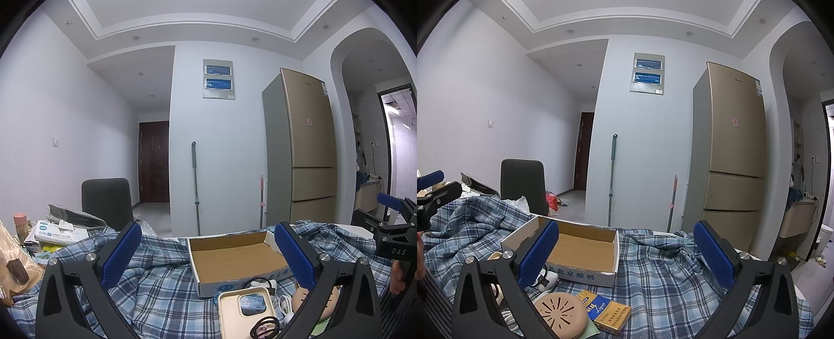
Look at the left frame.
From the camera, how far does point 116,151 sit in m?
2.73

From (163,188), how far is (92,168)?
226.3 cm

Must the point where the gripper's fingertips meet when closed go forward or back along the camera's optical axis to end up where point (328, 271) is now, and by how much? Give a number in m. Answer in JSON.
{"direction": "back", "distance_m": 0.080}

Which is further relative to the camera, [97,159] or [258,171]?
[97,159]

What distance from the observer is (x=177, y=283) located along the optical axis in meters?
0.27

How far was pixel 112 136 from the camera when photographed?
2.50 meters

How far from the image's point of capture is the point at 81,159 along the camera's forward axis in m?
1.60

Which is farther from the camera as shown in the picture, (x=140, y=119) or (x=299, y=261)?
(x=140, y=119)

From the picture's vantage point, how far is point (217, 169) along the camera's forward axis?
1.49 m

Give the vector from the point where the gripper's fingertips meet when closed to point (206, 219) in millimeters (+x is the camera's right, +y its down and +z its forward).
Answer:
(-14, 378, 1357)

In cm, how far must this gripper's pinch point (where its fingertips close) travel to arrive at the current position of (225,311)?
15.4

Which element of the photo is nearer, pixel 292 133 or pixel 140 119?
pixel 292 133

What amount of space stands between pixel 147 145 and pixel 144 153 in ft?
0.75

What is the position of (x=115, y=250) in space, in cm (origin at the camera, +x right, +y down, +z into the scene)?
(-5.2, 4.2, 7.2)

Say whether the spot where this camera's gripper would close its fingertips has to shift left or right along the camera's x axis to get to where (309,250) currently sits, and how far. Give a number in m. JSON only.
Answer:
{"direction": "right", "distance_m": 0.058}

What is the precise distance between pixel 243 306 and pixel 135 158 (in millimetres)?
4158

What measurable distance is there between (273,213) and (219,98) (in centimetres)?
122.9

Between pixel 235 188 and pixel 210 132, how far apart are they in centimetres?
57.6

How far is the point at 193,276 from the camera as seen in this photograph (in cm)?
25.3

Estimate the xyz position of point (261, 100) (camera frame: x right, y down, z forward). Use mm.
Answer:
(563, -795, 1498)

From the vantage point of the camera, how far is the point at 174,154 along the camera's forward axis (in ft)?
4.75

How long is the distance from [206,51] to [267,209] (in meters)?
1.86

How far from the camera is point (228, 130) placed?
1.48 m

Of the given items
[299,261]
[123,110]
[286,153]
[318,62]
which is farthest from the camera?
[123,110]

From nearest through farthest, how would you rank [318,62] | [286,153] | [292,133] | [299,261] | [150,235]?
[299,261]
[150,235]
[292,133]
[286,153]
[318,62]

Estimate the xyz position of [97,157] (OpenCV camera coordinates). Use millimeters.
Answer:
(-1711, -289, 2051)

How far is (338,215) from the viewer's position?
1246 millimetres
